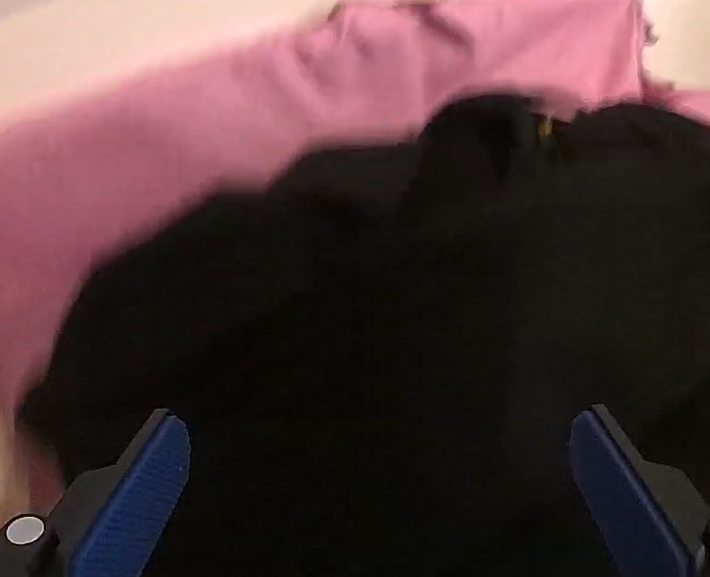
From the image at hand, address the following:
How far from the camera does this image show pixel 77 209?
12.09 inches

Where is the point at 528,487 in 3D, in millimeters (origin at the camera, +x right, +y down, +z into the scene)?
(55, 64, 161)

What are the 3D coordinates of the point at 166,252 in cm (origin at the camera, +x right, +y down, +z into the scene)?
(-8.7, -1.6, 24.2)

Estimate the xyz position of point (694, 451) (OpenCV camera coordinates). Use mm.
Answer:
(127, 63, 172)

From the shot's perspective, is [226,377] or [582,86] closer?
[226,377]

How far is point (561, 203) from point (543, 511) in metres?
0.13

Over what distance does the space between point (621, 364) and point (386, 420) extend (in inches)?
3.49

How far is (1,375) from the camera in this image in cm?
24.8

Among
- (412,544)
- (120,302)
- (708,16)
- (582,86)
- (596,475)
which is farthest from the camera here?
(708,16)

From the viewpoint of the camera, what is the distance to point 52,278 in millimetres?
306

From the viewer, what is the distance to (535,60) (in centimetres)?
42.1

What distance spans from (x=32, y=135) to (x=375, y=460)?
270mm

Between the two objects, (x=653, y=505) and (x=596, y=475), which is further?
(x=596, y=475)

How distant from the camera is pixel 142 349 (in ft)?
0.69

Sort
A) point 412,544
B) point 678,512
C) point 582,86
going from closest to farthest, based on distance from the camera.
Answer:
1. point 678,512
2. point 412,544
3. point 582,86

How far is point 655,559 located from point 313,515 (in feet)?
0.38

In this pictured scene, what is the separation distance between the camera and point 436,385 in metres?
0.18

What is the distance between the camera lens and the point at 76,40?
0.27 meters

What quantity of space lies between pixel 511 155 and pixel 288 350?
0.14 metres

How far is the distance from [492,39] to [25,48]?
13.15 inches

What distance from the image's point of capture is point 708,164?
0.847ft

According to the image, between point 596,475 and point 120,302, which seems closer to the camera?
point 596,475

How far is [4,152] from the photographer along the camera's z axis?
27.3 centimetres
